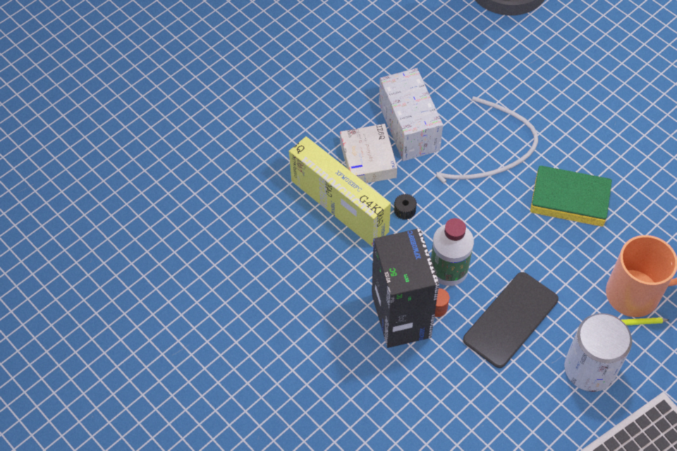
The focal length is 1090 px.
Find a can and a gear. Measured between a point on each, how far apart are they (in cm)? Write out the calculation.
Can: at (597, 351), depth ~ 146.3 cm
Gear: at (405, 206), depth ~ 168.3 cm
Difference across the image ~ 31.5 cm
Depth difference = 168.3 - 146.3 = 22.0 cm
Straight-line distance = sqrt(difference across the image**2 + depth difference**2) = sqrt(31.5**2 + 22.0**2) = 38.4 cm
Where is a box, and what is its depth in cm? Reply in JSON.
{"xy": [339, 191], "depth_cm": 162.5}
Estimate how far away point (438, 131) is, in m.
1.71
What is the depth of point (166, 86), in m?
1.84
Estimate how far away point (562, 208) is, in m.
1.67
